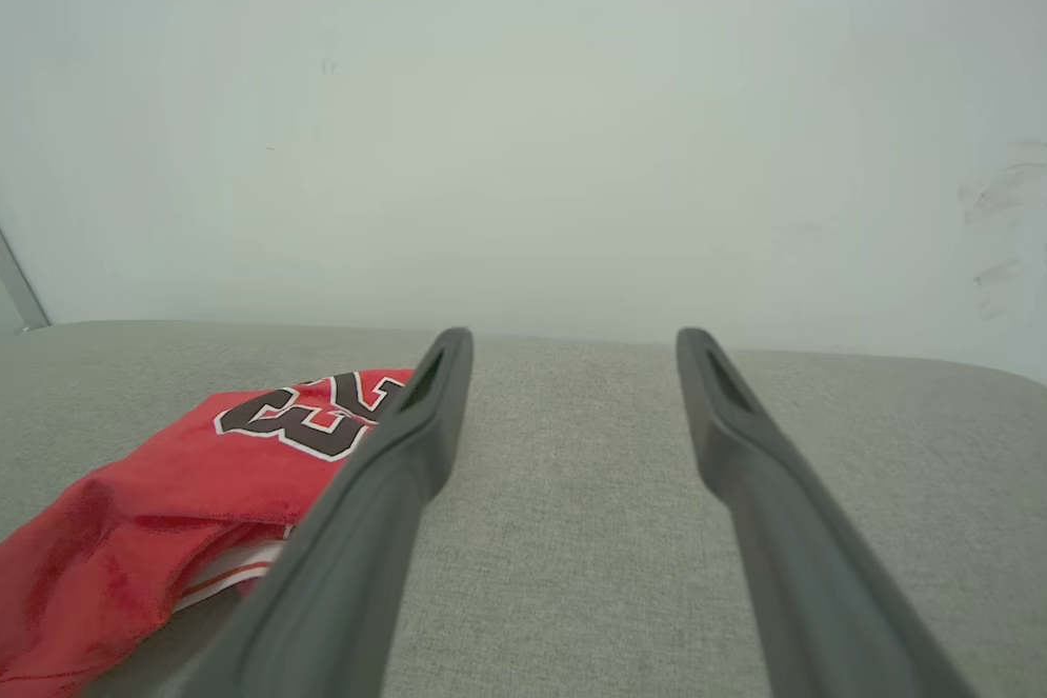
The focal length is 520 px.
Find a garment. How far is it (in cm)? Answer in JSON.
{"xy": [164, 527], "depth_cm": 21.6}
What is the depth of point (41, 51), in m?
0.63
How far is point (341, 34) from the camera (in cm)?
56.4
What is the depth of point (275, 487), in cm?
23.0
